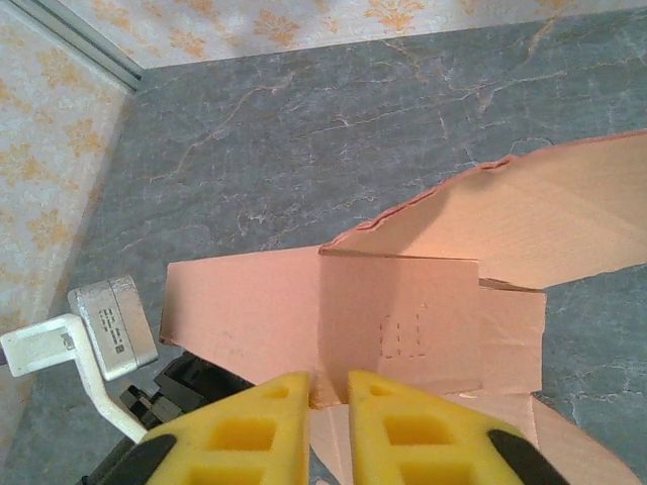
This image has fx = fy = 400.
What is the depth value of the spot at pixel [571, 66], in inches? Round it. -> 13
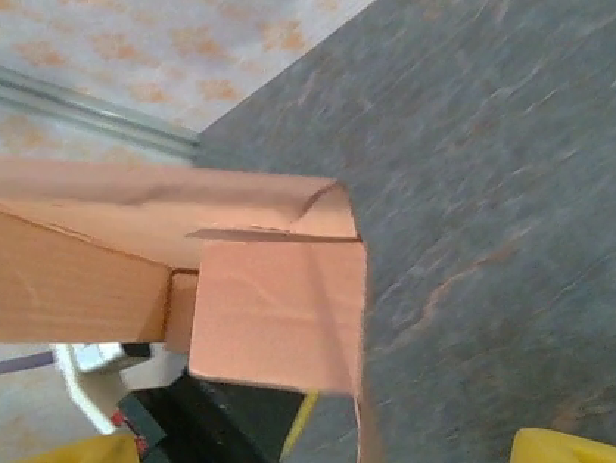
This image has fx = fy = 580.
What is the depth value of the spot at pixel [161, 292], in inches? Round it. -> 10
